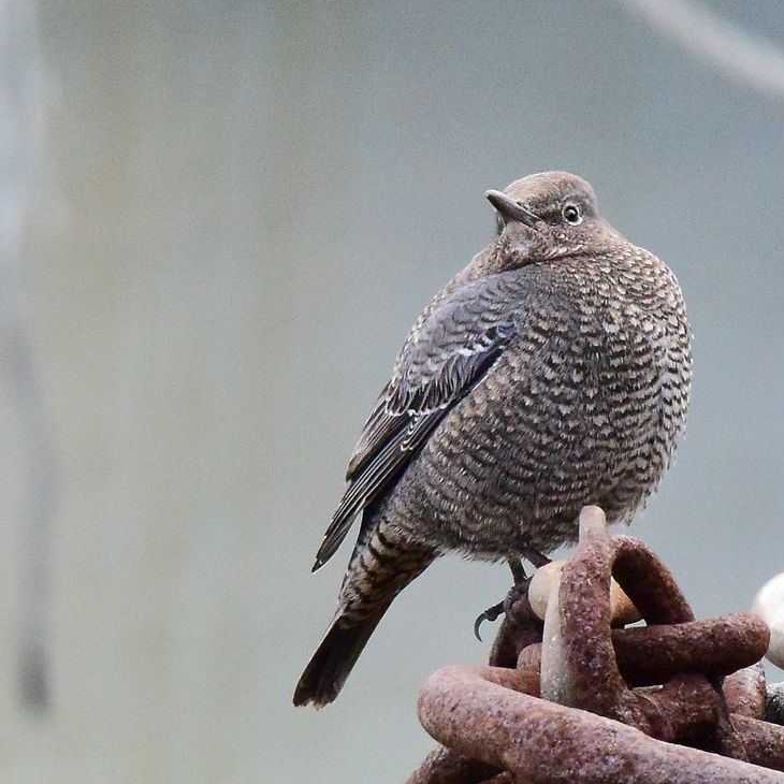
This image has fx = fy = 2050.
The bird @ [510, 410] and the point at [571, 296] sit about 4.0 centimeters from each other.
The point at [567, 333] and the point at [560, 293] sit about 1.6 centimeters from each other.
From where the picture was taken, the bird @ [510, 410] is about 62.1 centimeters away.
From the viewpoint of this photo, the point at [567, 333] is 61.8 centimeters away.
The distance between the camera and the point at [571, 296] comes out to 62.5 centimeters.
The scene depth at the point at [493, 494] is 62.5 centimeters.
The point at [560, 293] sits 62.8 centimeters from the camera.
